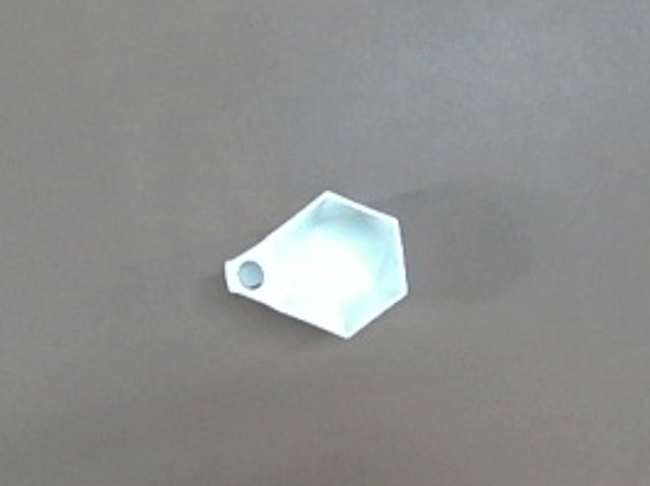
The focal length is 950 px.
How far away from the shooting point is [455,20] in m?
0.64

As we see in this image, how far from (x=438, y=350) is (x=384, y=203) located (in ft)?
0.36

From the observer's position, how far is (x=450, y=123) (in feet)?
2.13

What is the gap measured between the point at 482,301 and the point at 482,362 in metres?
0.04

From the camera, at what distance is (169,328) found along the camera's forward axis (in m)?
0.68

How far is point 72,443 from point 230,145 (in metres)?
0.24

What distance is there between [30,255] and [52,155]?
7.2 cm

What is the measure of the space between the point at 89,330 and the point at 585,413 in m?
0.36

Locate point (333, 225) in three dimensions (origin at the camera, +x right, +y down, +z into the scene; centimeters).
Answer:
(0.7, -1.1, 64.4)

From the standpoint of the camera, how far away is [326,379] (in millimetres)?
669

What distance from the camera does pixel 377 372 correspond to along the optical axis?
2.185ft

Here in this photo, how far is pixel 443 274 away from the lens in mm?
657

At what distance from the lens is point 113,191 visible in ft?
2.20

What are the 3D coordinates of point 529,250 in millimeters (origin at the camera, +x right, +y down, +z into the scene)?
(142, 5, 651)

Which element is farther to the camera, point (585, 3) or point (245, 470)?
point (245, 470)

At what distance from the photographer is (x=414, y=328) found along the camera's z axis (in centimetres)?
66.2

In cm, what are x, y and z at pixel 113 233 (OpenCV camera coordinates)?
(-14.6, -0.6, 67.4)

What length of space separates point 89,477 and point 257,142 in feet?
0.88

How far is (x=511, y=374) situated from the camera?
2.159 ft
